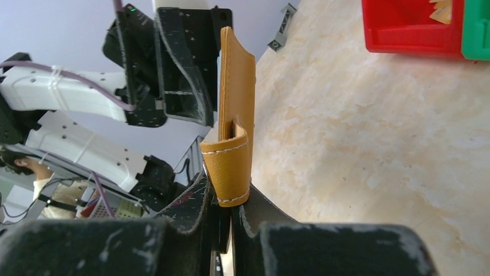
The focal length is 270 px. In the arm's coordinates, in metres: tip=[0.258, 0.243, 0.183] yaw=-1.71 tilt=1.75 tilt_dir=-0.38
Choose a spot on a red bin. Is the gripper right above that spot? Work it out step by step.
Red bin: pixel (404, 32)
Spot straight below the gripper: (397, 270)
Error right in the image: about 0.142 m
Error up in the image: about 0.168 m
Image right, in the arm's axes = (cos(yaw), sin(yaw)) = (cos(-1.71), sin(-1.71)) = (-0.139, -0.990)
Image up, in the arm's axes = (-sin(yaw), cos(yaw)) = (0.990, -0.139)
Move = error right * image right + error up * image up = 0.142 * (-0.139, -0.990) + 0.168 * (0.990, -0.139) = (0.147, -0.164) m
Goal = tip + move = (0.258, 0.243) + (0.147, -0.164) = (0.405, 0.079) m
Distance to move = sqrt(0.147^2 + (-0.164)^2) = 0.220 m
Lined up (within 0.02 m)? 0.220 >= 0.02, so no
